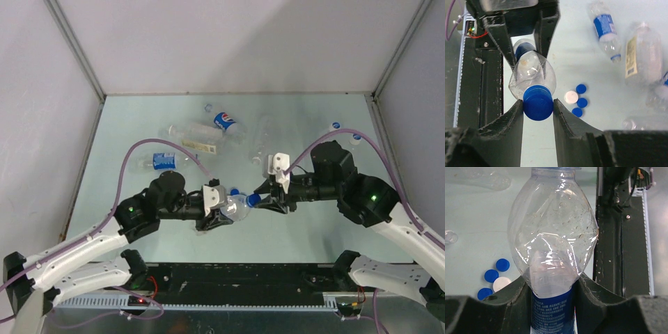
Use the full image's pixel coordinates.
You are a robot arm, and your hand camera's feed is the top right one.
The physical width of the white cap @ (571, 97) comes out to 4.1 cm.
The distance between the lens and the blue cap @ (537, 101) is 13.9 cm.
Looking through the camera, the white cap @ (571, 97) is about 44.9 cm away.
